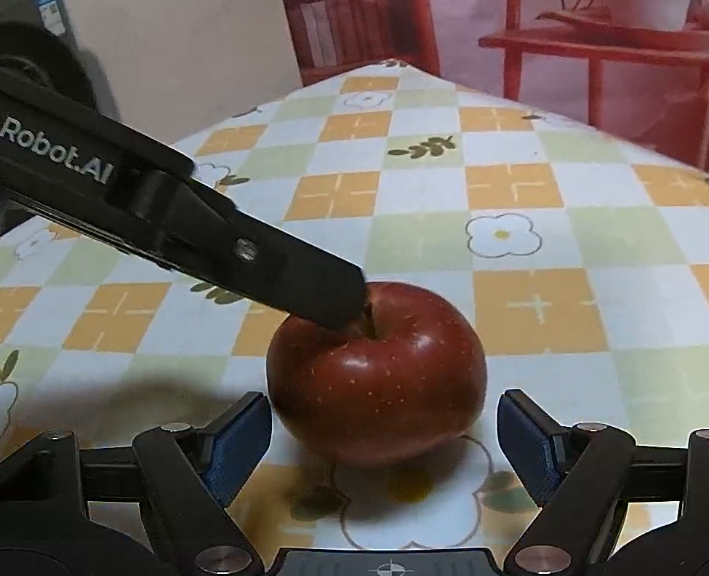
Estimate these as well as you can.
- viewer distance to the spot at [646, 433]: 172 mm
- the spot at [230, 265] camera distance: 119 mm
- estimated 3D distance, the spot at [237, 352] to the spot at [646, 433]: 178 mm
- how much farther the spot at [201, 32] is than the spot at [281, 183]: 688 mm
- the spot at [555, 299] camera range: 235 mm
